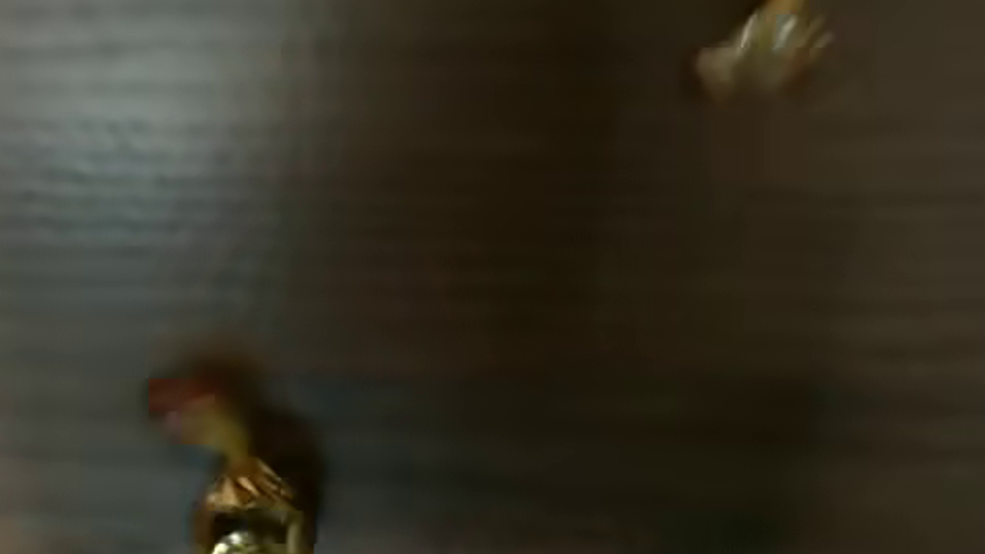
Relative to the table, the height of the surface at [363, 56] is 0.0 cm.
